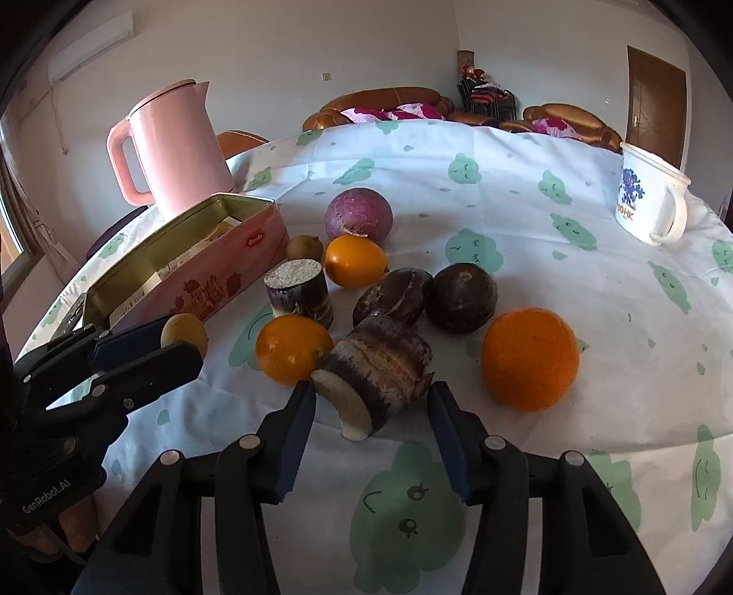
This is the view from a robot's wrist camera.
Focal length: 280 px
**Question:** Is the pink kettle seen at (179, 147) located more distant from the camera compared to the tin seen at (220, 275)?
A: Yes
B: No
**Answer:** A: Yes

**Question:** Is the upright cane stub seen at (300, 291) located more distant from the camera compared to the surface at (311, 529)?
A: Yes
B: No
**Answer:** A: Yes

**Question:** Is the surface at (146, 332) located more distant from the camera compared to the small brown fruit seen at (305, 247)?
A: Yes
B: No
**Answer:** B: No

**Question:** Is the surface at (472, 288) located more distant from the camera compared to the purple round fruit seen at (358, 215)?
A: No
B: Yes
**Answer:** A: No

